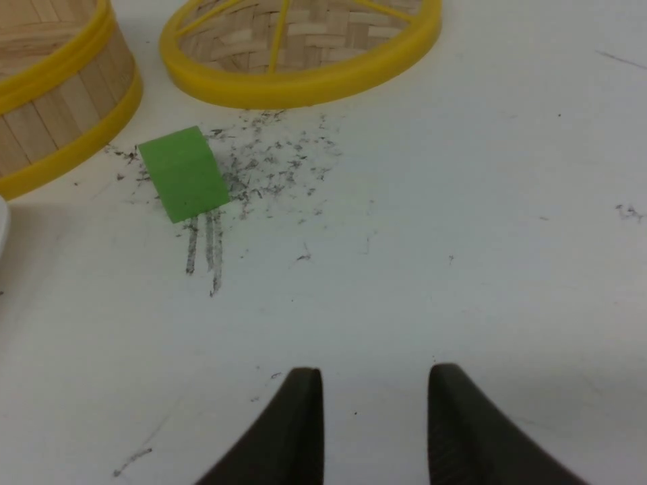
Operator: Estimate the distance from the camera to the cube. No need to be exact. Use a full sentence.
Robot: The distance from the camera to the cube is 33 centimeters.
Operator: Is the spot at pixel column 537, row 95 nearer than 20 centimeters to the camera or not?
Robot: No
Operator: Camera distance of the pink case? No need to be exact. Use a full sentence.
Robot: I don't see the pink case anywhere in the frame.
